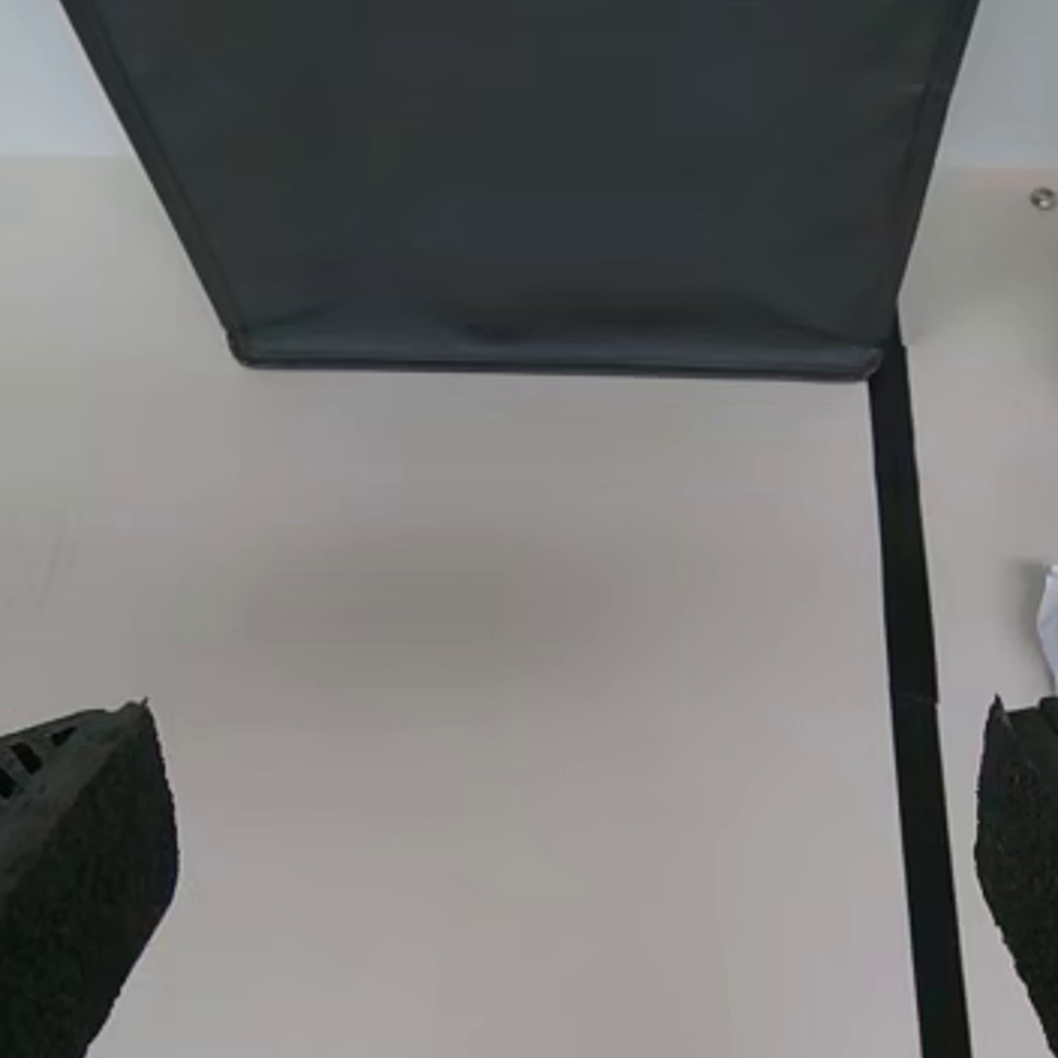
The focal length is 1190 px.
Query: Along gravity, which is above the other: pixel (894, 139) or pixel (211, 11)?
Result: pixel (211, 11)
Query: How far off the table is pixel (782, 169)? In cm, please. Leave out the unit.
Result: 12.2
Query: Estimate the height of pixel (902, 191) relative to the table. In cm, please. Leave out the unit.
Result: 11.4
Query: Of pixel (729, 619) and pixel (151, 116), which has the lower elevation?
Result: pixel (729, 619)
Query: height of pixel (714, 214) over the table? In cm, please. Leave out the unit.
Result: 9.8
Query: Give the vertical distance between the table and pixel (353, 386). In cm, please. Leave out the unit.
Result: 0.0
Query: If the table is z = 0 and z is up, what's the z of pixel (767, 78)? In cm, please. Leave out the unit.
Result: 16.2
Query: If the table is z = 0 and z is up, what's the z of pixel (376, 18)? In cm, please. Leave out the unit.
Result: 18.2
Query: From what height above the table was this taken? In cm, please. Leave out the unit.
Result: 43.7
